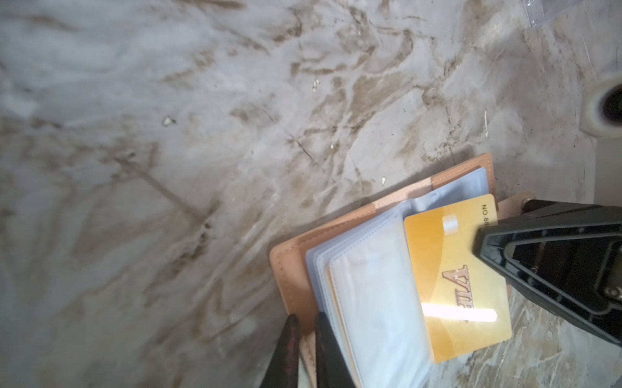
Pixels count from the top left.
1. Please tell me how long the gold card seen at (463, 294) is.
Around 0.084 m.
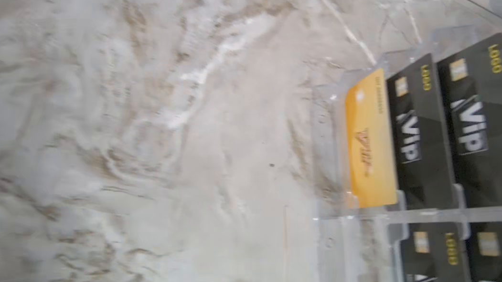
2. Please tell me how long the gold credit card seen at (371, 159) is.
Around 0.086 m.
